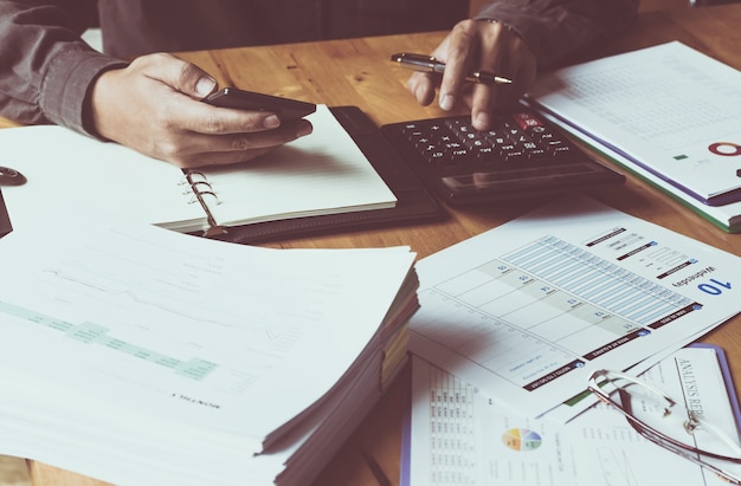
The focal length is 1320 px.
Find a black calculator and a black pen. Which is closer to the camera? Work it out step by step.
Black calculator: at (497, 157), depth ~ 119.3 cm
Black pen: at (440, 67), depth ~ 133.7 cm
Comparison: 119.3 < 133.7
Closer to the camera: black calculator
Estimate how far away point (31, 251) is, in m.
0.971
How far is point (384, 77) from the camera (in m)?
1.417
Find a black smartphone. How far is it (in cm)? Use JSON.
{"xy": [261, 103], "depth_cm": 112.1}
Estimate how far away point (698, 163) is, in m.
1.216
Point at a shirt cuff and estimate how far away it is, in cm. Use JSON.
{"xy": [73, 88], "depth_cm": 124.7}
